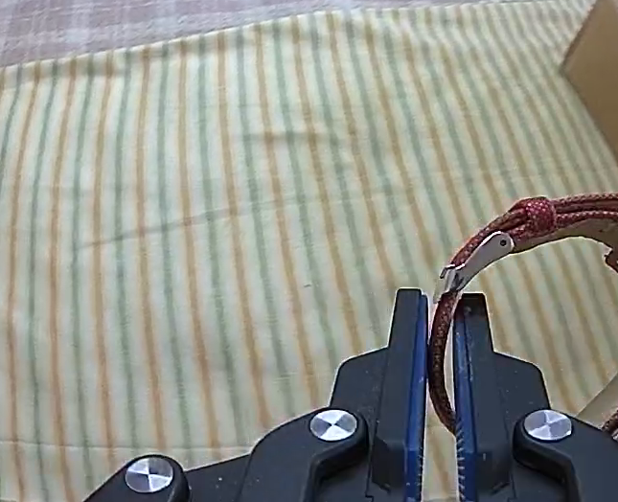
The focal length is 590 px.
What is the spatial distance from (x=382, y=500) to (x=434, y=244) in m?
0.170

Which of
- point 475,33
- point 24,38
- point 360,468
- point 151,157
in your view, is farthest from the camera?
point 475,33

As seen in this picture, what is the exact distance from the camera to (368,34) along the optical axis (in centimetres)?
27.9

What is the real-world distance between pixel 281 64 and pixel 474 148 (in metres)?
0.099

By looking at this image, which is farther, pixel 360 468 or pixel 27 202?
pixel 27 202

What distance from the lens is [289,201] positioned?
23.9cm

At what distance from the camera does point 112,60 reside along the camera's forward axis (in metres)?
0.264

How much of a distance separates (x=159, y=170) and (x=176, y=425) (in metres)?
0.104

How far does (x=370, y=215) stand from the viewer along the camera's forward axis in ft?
0.784

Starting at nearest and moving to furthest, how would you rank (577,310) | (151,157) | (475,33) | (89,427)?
(89,427) < (577,310) < (151,157) < (475,33)

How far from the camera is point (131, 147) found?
244mm

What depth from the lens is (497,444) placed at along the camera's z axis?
3.06 inches

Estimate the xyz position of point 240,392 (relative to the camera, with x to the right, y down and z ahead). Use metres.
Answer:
(-0.025, 0.049, 0.203)

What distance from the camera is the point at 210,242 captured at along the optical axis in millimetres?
229

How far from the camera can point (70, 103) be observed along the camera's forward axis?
0.254 meters

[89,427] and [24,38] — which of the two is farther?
[24,38]

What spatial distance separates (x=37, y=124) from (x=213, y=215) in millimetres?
97

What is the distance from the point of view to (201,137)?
24.9 centimetres

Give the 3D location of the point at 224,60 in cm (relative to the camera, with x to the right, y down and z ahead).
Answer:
(-4.2, -8.8, 27.0)

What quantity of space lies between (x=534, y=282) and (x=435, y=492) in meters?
0.094

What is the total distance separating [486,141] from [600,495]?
0.714ft

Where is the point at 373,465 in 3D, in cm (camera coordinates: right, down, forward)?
(0.8, 3.0, 7.9)

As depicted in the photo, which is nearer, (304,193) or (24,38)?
(304,193)
